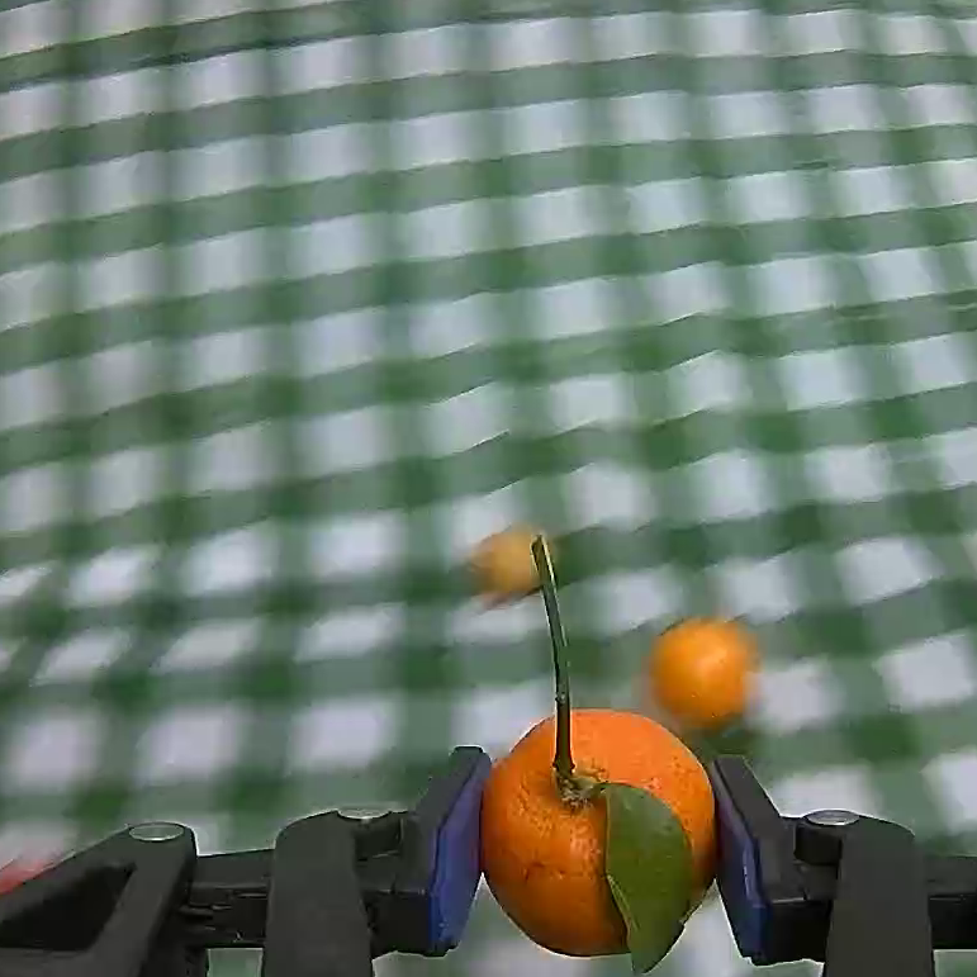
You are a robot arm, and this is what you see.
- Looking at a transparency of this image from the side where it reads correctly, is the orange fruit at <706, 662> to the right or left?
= right
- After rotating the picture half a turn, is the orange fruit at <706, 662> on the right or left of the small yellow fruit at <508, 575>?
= left
